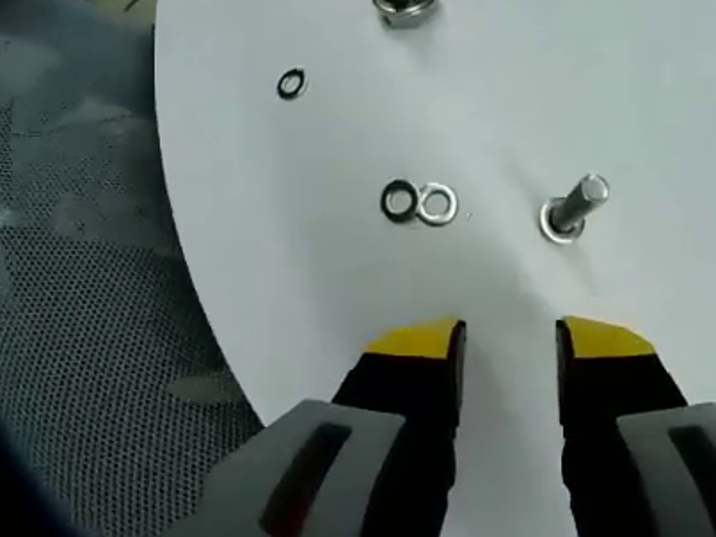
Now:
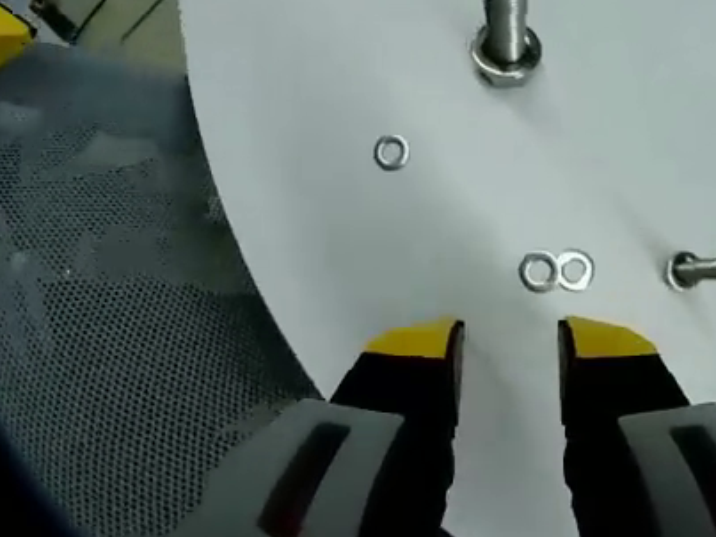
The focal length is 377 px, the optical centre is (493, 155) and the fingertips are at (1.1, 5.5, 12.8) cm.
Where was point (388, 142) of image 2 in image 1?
[292, 74]
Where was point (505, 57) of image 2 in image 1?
out of view
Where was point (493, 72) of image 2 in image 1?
[389, 11]
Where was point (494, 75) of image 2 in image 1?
[391, 15]
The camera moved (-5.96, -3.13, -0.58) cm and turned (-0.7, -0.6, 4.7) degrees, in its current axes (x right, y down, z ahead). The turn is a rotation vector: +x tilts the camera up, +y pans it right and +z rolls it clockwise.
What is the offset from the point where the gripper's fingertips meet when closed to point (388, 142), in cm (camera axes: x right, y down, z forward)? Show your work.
Match in image 1: (292, 74)
Lens distortion: too large to triangulate
Depth by eye ≈ 19.7 cm
Right of the camera = (x − centre x) × depth / focal length = (388 − 493) × 19.7 / 377 = -5.5 cm
Down from the camera = (y − centre y) × depth / focal length = (142 − 155) × 19.7 / 377 = -0.7 cm
From the fingertips = (right, down, depth) − fingertips = (-5.5, -0.7, 19.7) − (1.1, 5.5, 12.8) = (-6.6, -6.2, 6.9) cm
Between the fingers? no
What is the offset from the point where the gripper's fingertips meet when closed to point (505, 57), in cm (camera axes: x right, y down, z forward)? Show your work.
Match in image 1: out of view, so can't triangulate
Depth by eye ≈ 18.7 cm
Right of the camera = (x − centre x) × depth / focal length = (505 − 493) × 18.7 / 377 = 0.6 cm
Down from the camera = (y − centre y) × depth / focal length = (57 − 155) × 18.7 / 377 = -4.9 cm
From the fingertips = (right, down, depth) − fingertips = (0.6, -4.9, 18.7) − (1.1, 5.5, 12.8) = (-0.5, -10.4, 5.9) cm
Between the fingers? no
